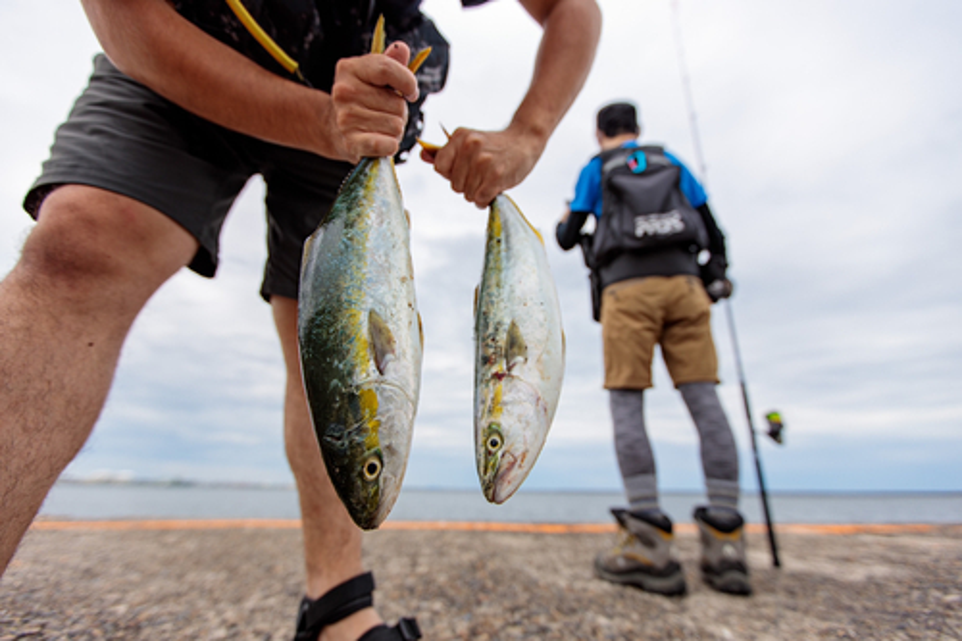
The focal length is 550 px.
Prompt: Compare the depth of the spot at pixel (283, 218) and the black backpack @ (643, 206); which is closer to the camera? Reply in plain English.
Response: Of the spot at pixel (283, 218) and the black backpack @ (643, 206), the camera is closer to the spot at pixel (283, 218).

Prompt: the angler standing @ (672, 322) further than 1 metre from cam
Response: Yes

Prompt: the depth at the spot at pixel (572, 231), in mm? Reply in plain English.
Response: From the viewpoint of this photo, the spot at pixel (572, 231) is 2079 millimetres away.

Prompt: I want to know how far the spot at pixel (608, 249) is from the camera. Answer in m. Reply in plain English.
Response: The distance from the camera to the spot at pixel (608, 249) is 1.995 metres.

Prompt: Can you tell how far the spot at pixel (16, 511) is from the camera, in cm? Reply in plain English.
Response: The spot at pixel (16, 511) sits 79.0 centimetres from the camera.

